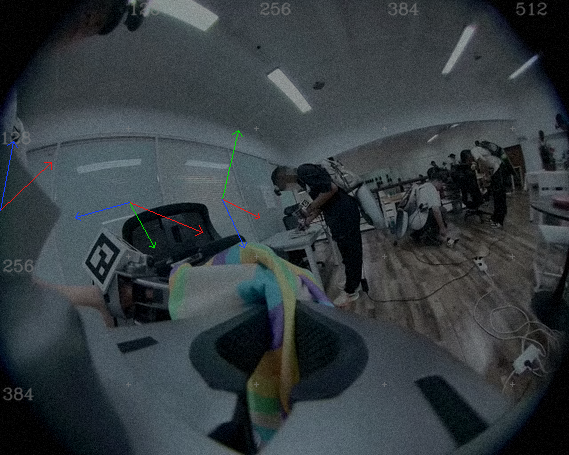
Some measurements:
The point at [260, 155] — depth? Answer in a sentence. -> Seen from the camera, the point at [260, 155] lies at a depth of 2.57 meters.
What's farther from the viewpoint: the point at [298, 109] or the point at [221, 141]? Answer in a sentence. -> Of the point at [298, 109] and the point at [221, 141], the one farther from the camera is the point at [298, 109].
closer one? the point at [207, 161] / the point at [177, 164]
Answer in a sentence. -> Of the two, the point at [207, 161] and the point at [177, 164], the one nearest the camera is the point at [177, 164].
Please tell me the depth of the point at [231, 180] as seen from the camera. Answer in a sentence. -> The distance between the camera and the point at [231, 180] comes out to 1.82 meters.
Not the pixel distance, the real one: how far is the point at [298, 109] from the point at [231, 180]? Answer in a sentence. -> The real-world distance between the point at [298, 109] and the point at [231, 180] is approximately 2.48 meters.
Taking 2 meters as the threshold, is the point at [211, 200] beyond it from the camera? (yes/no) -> No
